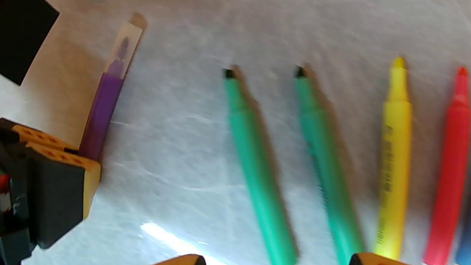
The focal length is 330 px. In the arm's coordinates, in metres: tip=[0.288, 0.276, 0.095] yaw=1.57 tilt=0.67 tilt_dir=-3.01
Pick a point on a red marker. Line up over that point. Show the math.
Red marker: pixel (447, 209)
Spot straight below the gripper: (290, 212)
Gap right in the image ≈ 0.090 m
Gap up in the image ≈ -0.003 m
Image right, in the arm's axes = (cos(yaw), sin(yaw)) = (cos(1.57), sin(1.57)) = (0.001, 1.000)
Image up, in the arm's axes = (-sin(yaw), cos(yaw)) = (-1.000, 0.001)
Move = gap right × image right + gap up × image up = 0.090 × (0.001, 1.000) + (-0.003) × (-1.000, 0.001) = (0.003, 0.090) m
Goal = tip + move = (0.288, 0.276) + (0.003, 0.090) = (0.291, 0.366) m
Length of the move = √(0.003² + 0.090²) = 0.090 m
Lined up already (within 0.02 m)? 0.090 ≥ 0.02, so no
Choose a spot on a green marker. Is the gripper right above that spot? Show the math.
Green marker: pixel (315, 124)
Spot straight below the gripper: (290, 212)
Gap right in the image ≈ 0.014 m
Gap up in the image ≈ 0.049 m
Image right, in the arm's axes = (cos(yaw), sin(yaw)) = (cos(1.57), sin(1.57)) = (0.001, 1.000)
Image up, in the arm's axes = (-sin(yaw), cos(yaw)) = (-1.000, 0.001)
Move = gap right × image right + gap up × image up = 0.014 × (0.001, 1.000) + 0.049 × (-1.000, 0.001) = (-0.049, 0.014) m
Goal = tip + move = (0.288, 0.276) + (-0.049, 0.014) = (0.239, 0.290) m
Length of the move = √((-0.049)² + 0.014²) = 0.051 m
Lined up (within 0.02 m)? 0.051 ≥ 0.02, so no
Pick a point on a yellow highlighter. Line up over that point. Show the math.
Yellow highlighter: pixel (397, 107)
Spot straight below the gripper: (290, 212)
Gap right in the image ≈ 0.059 m
Gap up in the image ≈ 0.056 m
Image right, in the arm's axes = (cos(yaw), sin(yaw)) = (cos(1.57), sin(1.57)) = (0.001, 1.000)
Image up, in the arm's axes = (-sin(yaw), cos(yaw)) = (-1.000, 0.001)
Move = gap right × image right + gap up × image up = 0.059 × (0.001, 1.000) + 0.056 × (-1.000, 0.001) = (-0.056, 0.059) m
Goal = tip + move = (0.288, 0.276) + (-0.056, 0.059) = (0.232, 0.335) m
Length of the move = √((-0.056)² + 0.059²) = 0.081 m
Lined up already (within 0.02 m)? 0.081 ≥ 0.02, so no
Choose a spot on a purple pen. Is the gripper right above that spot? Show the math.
Purple pen: pixel (107, 94)
Spot straight below the gripper: (290, 212)
Gap right in the image ≈ -0.123 m
Gap up in the image ≈ 0.071 m
Image right, in the arm's axes = (cos(yaw), sin(yaw)) = (cos(1.57), sin(1.57)) = (0.001, 1.000)
Image up, in the arm's axes = (-sin(yaw), cos(yaw)) = (-1.000, 0.001)
Move = gap right × image right + gap up × image up = -0.123 × (0.001, 1.000) + 0.071 × (-1.000, 0.001) = (-0.071, -0.123) m
Goal = tip + move = (0.288, 0.276) + (-0.071, -0.123) = (0.217, 0.153) m
Length of the move = √((-0.071)² + (-0.123)²) = 0.142 m
Lined up (within 0.02 m)? 0.142 ≥ 0.02, so no
